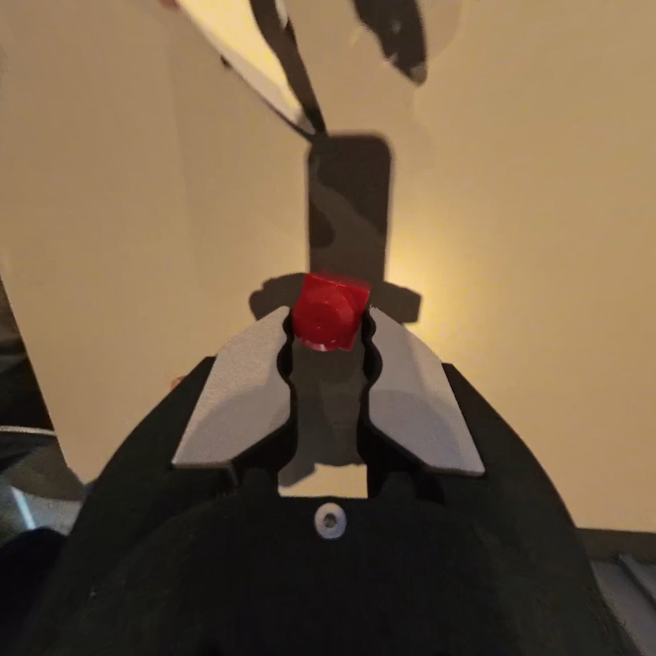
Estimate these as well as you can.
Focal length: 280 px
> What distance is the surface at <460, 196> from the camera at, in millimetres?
~156 millimetres
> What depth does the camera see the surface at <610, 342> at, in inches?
~6.5 inches
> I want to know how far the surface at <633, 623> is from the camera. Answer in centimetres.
~16.1 centimetres
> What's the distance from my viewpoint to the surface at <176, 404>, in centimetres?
~7.6 centimetres
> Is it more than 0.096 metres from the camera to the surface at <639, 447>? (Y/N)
Y
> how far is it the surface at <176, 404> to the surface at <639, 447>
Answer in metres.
~0.275 metres
